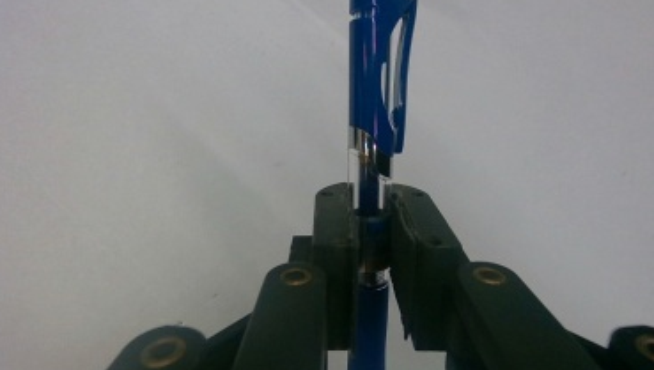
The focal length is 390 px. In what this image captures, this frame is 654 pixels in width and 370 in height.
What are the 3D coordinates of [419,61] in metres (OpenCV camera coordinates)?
(0.052, -0.070, 0.218)

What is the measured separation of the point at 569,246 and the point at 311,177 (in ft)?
0.446

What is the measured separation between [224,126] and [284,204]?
0.160ft

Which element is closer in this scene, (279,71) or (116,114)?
(116,114)

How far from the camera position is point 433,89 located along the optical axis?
213 mm

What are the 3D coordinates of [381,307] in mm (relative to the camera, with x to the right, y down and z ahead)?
(14, 31, 97)

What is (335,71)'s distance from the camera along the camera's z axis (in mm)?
208

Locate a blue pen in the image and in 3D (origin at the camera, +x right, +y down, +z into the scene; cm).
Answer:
(383,69), at (1.2, -2.5, 8.3)

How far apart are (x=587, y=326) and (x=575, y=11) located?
0.649 feet

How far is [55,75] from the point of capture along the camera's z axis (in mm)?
185

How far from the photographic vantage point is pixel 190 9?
0.682 feet

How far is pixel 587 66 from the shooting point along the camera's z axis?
235mm

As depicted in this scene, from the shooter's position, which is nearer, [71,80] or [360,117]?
[360,117]

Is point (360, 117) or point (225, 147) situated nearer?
point (360, 117)

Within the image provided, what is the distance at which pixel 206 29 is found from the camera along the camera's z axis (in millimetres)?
205

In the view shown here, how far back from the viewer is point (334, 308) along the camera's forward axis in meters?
0.079

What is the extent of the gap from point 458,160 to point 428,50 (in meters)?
0.069

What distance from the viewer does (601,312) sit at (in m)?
0.183
